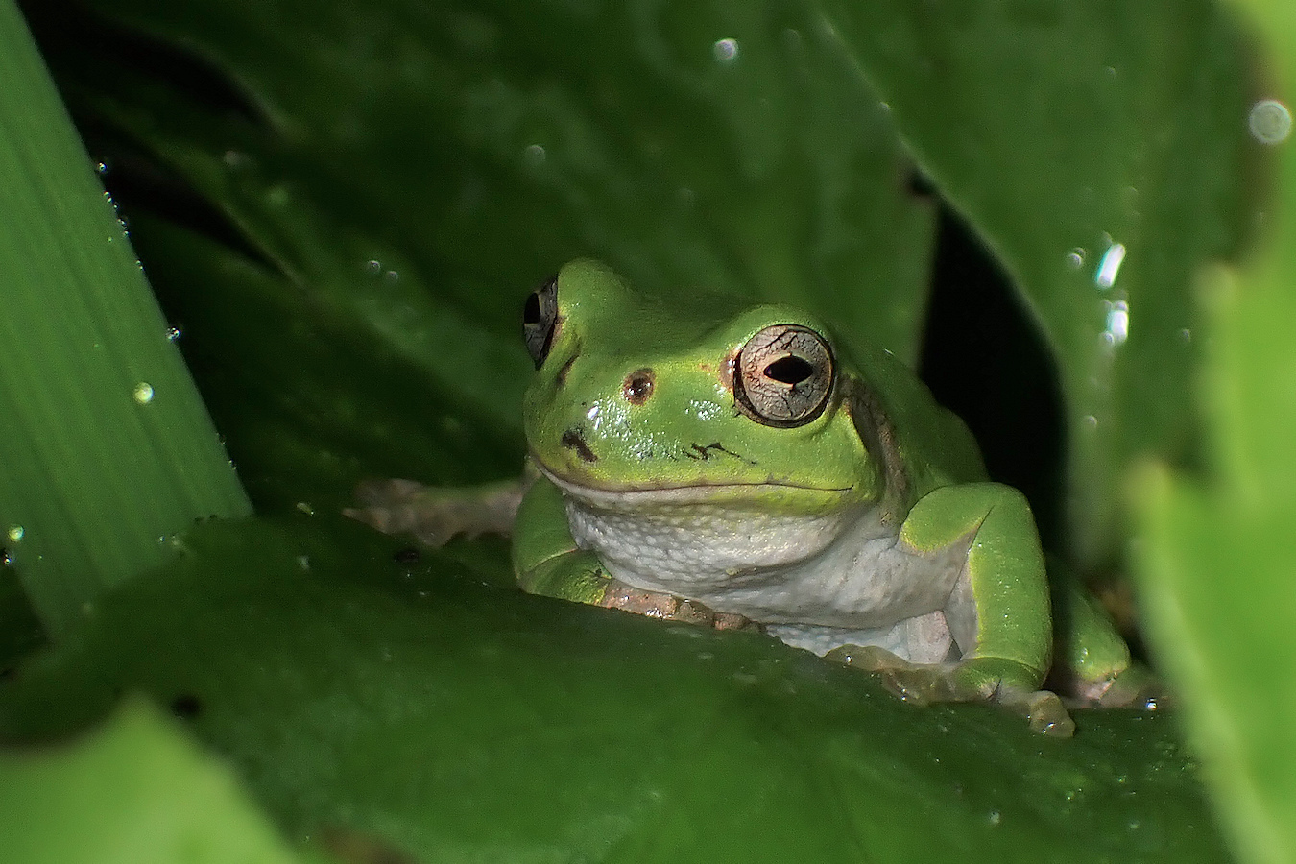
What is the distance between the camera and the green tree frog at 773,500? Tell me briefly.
Along the camera's viewing axis, the green tree frog at 773,500 is 6.8 cm out.
